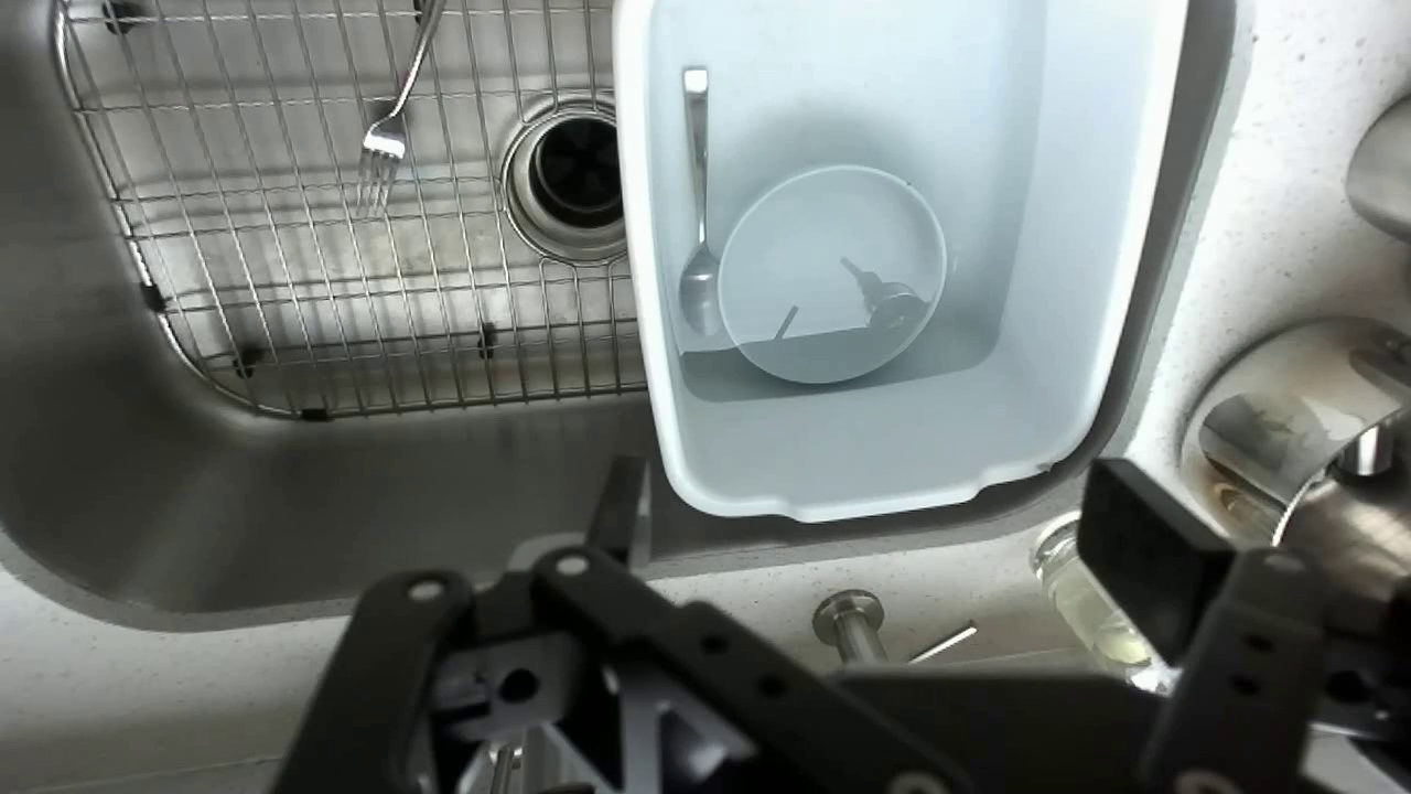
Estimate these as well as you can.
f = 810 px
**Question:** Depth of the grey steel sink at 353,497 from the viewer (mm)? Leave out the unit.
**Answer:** 611

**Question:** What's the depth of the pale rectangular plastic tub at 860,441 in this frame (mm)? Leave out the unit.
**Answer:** 551

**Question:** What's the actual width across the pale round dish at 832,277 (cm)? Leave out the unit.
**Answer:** 16.7

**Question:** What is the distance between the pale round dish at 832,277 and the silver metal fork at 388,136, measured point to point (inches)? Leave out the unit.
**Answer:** 13.2

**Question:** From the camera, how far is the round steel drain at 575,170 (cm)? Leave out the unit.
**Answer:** 63.1

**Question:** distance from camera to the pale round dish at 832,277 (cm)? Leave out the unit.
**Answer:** 59.2

